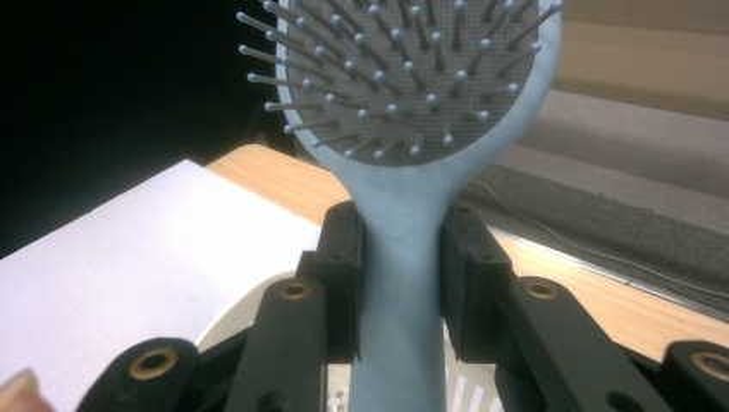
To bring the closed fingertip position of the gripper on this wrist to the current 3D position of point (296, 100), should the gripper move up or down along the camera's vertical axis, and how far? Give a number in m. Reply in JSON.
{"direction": "up", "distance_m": 0.032}

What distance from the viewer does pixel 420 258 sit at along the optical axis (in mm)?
90

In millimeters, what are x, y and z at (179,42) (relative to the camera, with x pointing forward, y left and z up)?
(506, 251, 224)

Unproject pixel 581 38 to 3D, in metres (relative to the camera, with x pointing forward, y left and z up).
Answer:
(1.272, -0.748, 0.574)

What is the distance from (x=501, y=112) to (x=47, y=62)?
20.18 inches

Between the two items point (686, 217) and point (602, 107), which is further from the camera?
point (602, 107)

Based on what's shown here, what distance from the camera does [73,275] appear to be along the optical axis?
344 millimetres

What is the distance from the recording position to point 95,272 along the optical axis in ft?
1.13

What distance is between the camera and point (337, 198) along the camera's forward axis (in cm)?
42.7

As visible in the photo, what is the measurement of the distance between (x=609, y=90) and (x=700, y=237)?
58.0 cm

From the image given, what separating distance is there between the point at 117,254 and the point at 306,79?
0.37 meters

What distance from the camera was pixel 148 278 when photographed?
1.098 ft

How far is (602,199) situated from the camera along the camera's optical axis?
4.602 feet

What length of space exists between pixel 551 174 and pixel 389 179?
165.5cm

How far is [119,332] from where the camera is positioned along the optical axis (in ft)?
0.96

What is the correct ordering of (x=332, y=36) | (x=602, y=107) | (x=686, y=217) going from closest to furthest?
(x=332, y=36) → (x=686, y=217) → (x=602, y=107)

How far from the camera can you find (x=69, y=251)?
0.37m

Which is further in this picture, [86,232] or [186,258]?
[86,232]

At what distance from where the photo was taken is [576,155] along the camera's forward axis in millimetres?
1637

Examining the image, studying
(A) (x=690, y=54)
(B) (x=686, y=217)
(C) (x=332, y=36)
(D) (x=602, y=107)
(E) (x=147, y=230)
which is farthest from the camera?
(D) (x=602, y=107)

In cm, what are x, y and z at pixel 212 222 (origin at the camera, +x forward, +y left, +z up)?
(39.1, 15.8, -1.7)

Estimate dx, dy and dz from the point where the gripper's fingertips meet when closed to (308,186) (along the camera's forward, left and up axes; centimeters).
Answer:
(33.9, 7.5, 3.0)

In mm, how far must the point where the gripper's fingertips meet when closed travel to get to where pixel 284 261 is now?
247

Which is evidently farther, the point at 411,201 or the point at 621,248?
the point at 621,248

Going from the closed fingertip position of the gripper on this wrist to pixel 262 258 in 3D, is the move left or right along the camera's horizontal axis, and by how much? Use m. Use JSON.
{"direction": "left", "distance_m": 0.103}

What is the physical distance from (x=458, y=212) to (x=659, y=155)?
196.6 centimetres

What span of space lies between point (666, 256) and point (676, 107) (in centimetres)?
50.0
